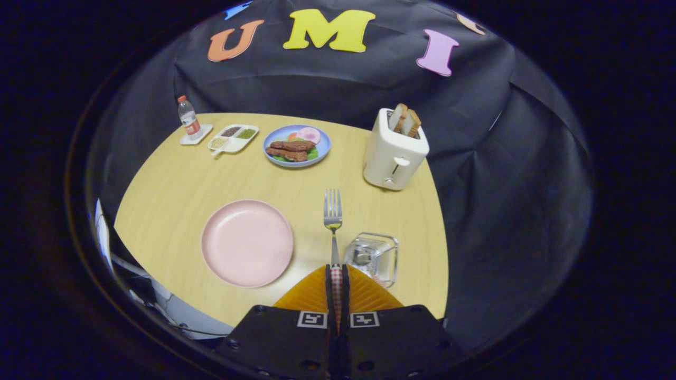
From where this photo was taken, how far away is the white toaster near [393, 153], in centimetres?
35.1 cm.
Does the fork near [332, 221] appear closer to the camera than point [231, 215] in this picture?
Yes.
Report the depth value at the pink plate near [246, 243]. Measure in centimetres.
29.5 cm.
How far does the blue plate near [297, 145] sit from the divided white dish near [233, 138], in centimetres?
25.1 cm.
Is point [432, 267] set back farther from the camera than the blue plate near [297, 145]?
No.
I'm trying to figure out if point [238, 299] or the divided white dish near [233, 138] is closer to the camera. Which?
Point [238, 299].
